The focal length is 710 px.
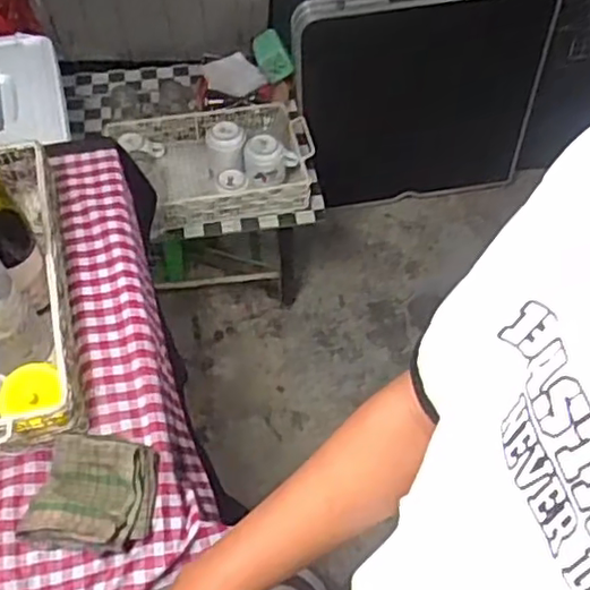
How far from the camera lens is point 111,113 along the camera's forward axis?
1652mm

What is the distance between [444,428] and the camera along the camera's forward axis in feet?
1.406

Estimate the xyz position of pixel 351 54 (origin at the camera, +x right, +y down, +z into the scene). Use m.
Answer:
(0.133, -0.563, 1.651)

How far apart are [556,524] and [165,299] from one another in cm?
157.7

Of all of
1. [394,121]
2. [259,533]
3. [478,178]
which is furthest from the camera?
[478,178]

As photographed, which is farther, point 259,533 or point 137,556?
point 137,556

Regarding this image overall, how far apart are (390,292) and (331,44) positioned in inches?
26.00

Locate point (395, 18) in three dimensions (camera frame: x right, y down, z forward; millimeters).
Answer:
(231, -632, 1608)

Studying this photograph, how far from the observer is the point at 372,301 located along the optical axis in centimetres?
188.1

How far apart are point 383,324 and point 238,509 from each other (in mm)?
603

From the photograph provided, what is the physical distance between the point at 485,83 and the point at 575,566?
169.4cm

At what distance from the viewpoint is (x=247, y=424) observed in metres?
1.647

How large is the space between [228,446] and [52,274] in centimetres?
85.1

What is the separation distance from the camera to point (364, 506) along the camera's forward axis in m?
0.502

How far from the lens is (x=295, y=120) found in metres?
1.573

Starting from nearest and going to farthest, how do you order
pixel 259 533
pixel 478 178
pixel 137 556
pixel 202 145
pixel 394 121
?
pixel 259 533 → pixel 137 556 → pixel 202 145 → pixel 394 121 → pixel 478 178

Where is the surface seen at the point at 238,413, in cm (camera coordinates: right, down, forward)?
(-13.8, 28.9, 172.8)

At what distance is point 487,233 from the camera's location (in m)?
2.013

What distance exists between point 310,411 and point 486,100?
0.929 meters

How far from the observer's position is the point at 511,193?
81.91 inches

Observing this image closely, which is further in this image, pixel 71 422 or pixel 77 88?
pixel 77 88

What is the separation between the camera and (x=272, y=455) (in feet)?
5.315

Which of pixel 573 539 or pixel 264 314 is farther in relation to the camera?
pixel 264 314
